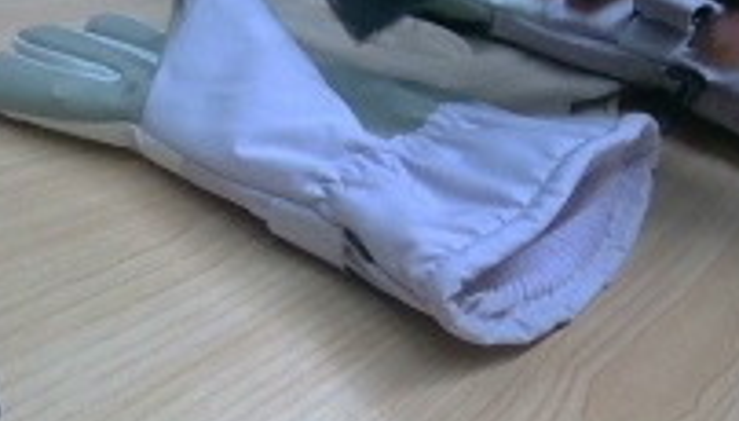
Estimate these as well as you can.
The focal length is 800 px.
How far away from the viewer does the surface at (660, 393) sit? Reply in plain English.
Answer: Roughly 0.200m from the viewpoint.
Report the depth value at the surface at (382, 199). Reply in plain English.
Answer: It's about 0.208m away.
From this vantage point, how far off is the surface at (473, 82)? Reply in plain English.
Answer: It's about 0.348m away.
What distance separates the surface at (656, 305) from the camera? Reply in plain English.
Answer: Looks like 0.231m.
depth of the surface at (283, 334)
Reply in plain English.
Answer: Roughly 0.204m.
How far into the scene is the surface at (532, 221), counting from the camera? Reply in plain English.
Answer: 0.202m.
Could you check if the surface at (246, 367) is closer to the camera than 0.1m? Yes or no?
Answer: No.
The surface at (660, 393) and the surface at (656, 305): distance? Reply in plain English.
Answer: About 0.038m.
